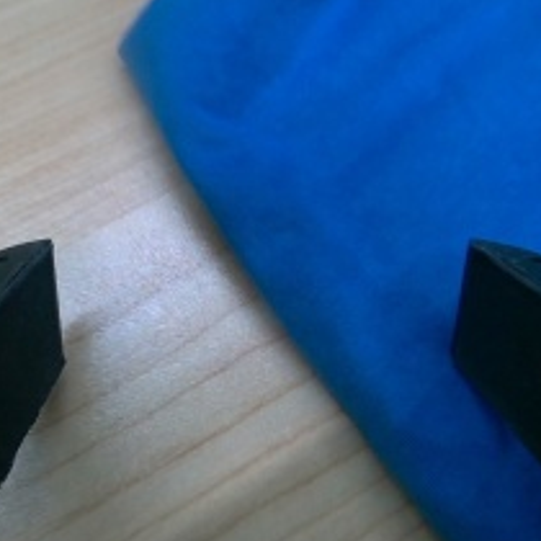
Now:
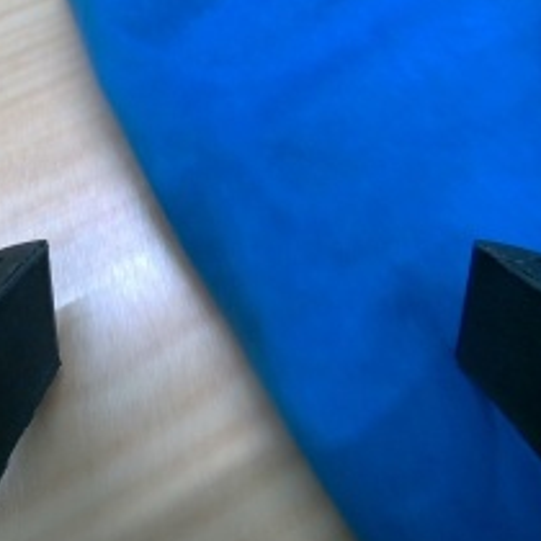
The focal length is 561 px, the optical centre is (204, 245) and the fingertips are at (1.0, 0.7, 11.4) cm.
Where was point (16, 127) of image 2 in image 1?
[14, 105]
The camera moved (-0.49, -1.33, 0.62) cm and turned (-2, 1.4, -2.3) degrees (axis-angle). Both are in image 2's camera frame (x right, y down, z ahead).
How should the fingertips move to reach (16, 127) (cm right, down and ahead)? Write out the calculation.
In image 1: (14, 105)
Lens distortion: small
Without the rotation = (14, 105) rotated by (2, -1.4, 2.3) degrees = (3, 75)
Parallax in y = 75 - 127 = -52 px
Pixels from centre = 75 - 245 = -170 px
Depth = (focal length × move down - pixels from centre × move ahead) / parallax = (561 × (-1.33) - (-170) × 0.62) / (-52) = (-746.13 - (-105.4)) / (-52) = -640.73 / (-52) = 12.3 cm
Right of the camera = (x - centre x) × depth / focal length = (16 - 204) × 12.3 / 561 = -4.1 cm
Down from the camera = (y - centre y) × depth / focal length = (127 - 245) × 12.3 / 561 = -2.6 cm
Offset = (right, down, depth) - fingertips = (-4.1, -2.6, 12.3) - (1.0, 0.7, 11.4) = (-5.1, -3.3, 0.9) cm
Between the fingers? no
